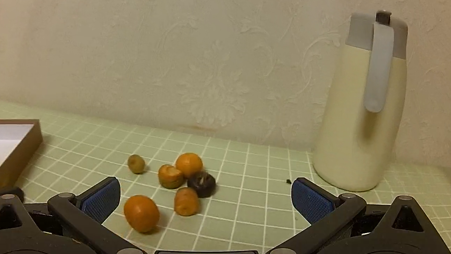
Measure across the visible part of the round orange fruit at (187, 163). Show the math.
Physical span: about 3.6 cm
Edge pixels: (178, 169), (199, 157)
Span in the image = sqrt((199 - 178)^2 + (169 - 157)^2) = 24 px
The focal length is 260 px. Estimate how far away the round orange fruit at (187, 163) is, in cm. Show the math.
Distance = focal length * physical span / span in the image = 260 * 3.6 / 24 = 39.0 cm
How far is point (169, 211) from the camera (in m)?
0.31
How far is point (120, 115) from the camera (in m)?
0.57
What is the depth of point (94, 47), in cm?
52.6
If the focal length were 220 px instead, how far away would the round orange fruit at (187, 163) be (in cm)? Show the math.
Distance = focal length * physical span / span in the image = 220 * 3.6 / 24 = 33.0 cm
